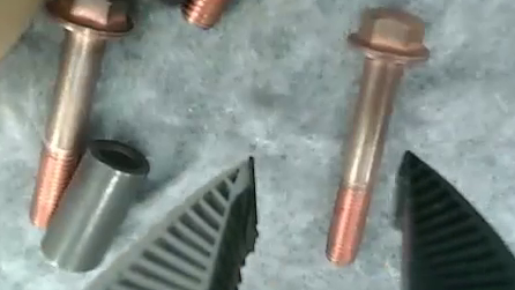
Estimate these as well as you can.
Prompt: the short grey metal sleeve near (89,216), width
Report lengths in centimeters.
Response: Something like 1.7 centimeters.

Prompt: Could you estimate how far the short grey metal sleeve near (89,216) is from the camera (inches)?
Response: Roughly 5.6 inches from the viewpoint.

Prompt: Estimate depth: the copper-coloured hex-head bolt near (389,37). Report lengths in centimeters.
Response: Somewhere near 12.8 centimeters.

